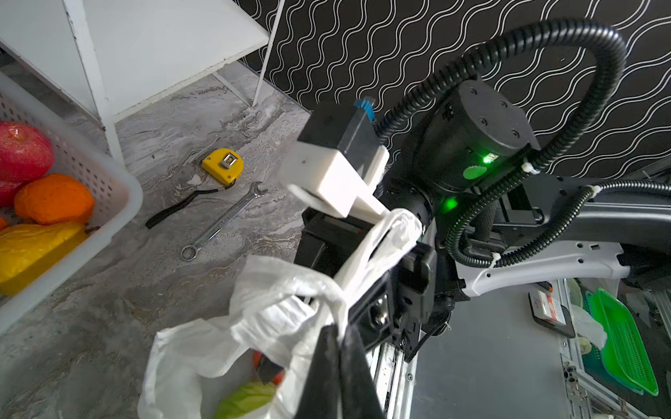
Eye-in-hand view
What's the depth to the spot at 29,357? 315 millimeters from the camera.
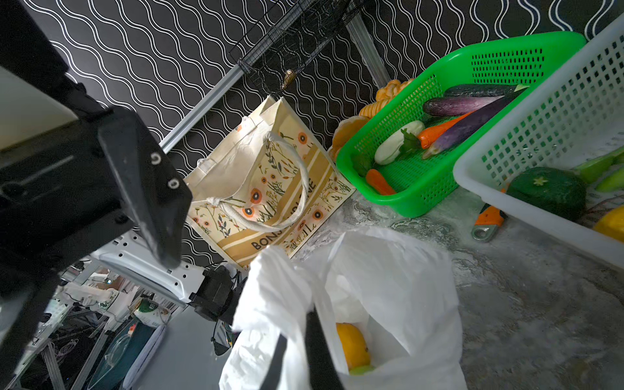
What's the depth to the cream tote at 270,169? 456 millimeters from the camera.
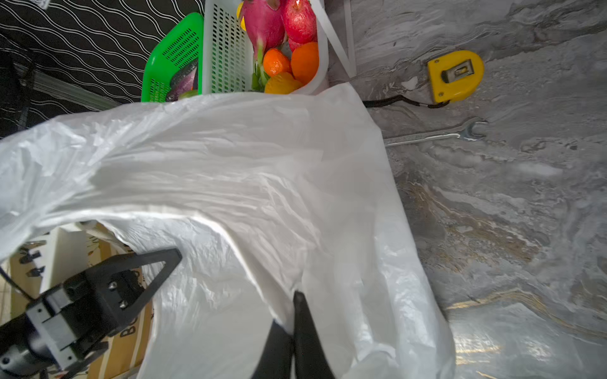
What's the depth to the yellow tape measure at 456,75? 267 millimeters from the camera.
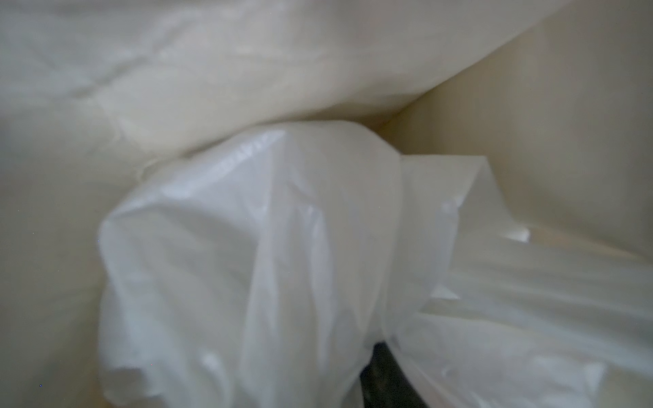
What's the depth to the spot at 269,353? 66 millimeters from the camera.
